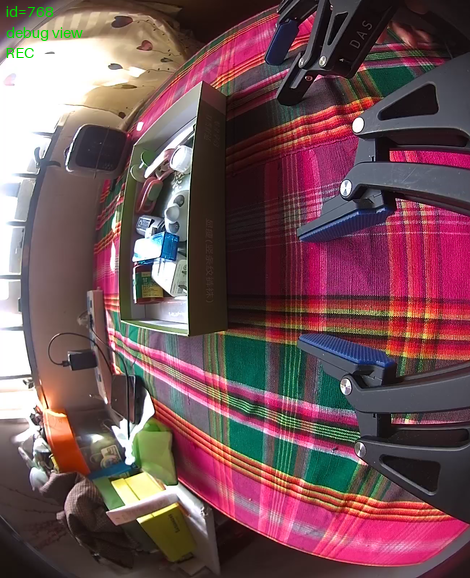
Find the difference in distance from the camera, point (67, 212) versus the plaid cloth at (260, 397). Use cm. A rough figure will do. 28 centimetres behind.
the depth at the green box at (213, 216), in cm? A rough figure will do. 16 centimetres.
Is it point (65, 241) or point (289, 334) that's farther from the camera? My answer is point (65, 241).
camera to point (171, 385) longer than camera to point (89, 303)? nope
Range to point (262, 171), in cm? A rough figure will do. The camera is 15 centimetres from point (262, 171).
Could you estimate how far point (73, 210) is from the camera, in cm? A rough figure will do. I'd estimate 44 centimetres.
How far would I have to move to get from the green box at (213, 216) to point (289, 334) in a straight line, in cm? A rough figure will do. The distance is about 10 centimetres.
